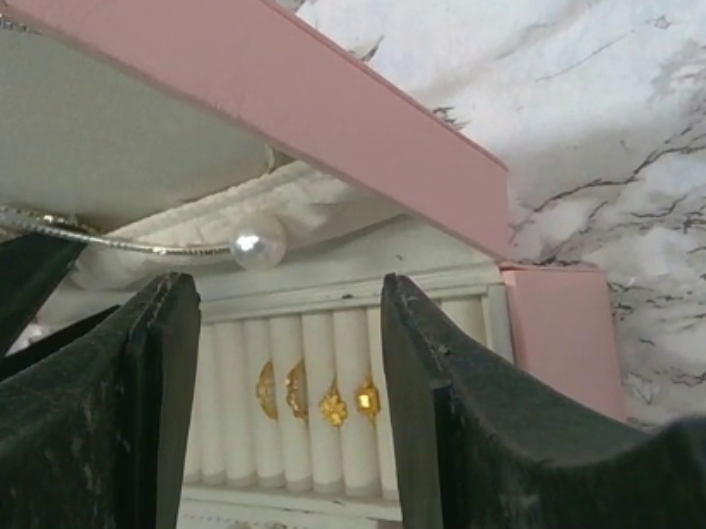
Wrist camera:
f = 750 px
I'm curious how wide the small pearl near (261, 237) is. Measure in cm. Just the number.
1.6
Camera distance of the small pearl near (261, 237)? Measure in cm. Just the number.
20.4
